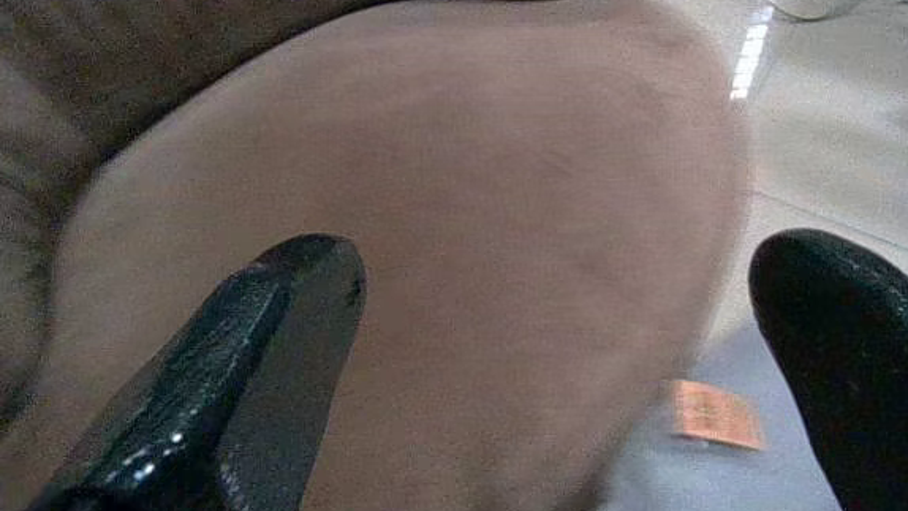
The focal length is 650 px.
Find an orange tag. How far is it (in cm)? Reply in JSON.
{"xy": [712, 412], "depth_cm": 40.9}
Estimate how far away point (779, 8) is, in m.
1.287
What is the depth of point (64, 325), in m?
0.485
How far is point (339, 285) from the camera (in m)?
0.094
